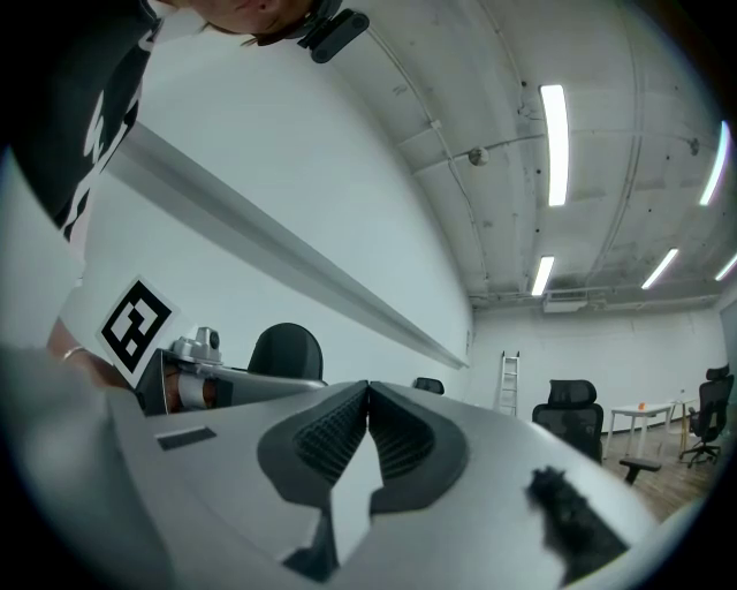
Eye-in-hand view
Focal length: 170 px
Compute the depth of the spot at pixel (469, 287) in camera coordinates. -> Its depth is about 350.1 centimetres.
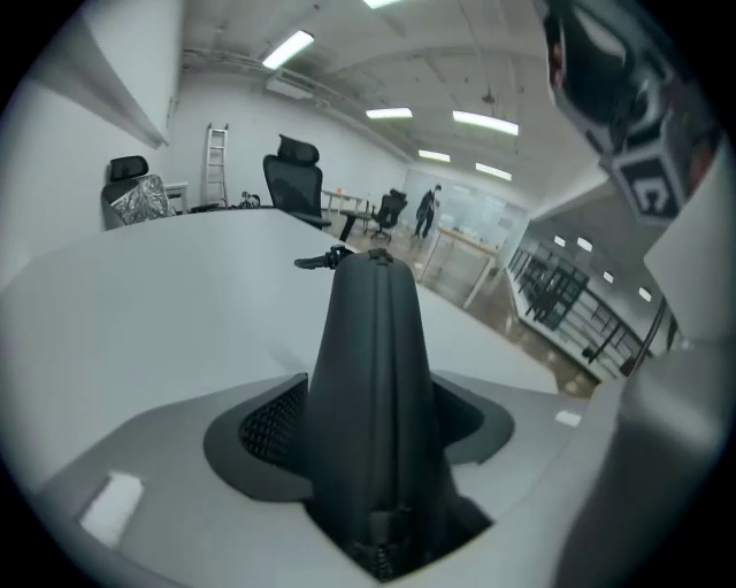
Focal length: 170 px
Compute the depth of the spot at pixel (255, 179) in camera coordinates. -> Its depth is about 329.9 centimetres.
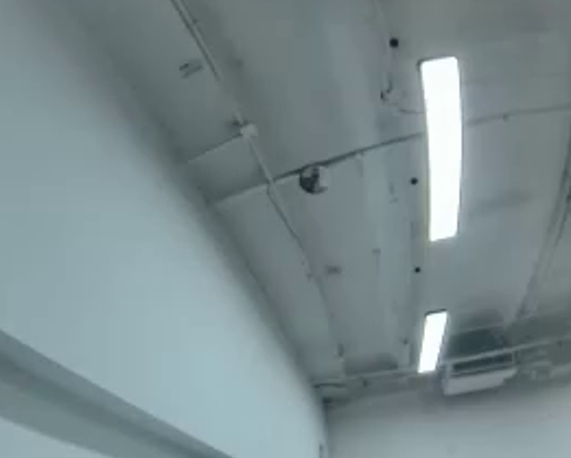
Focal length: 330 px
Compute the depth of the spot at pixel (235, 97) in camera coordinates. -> Its depth is about 213.9 centimetres.
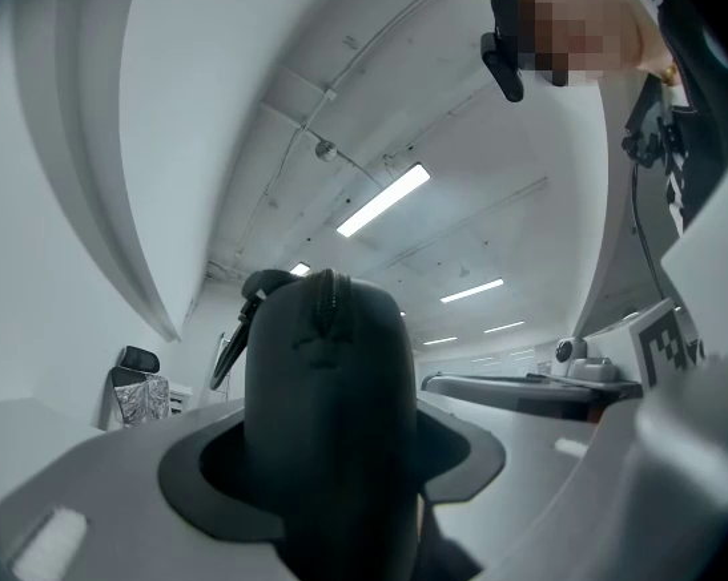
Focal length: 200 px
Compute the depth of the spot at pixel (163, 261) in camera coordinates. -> Its depth is about 88.7 centimetres.
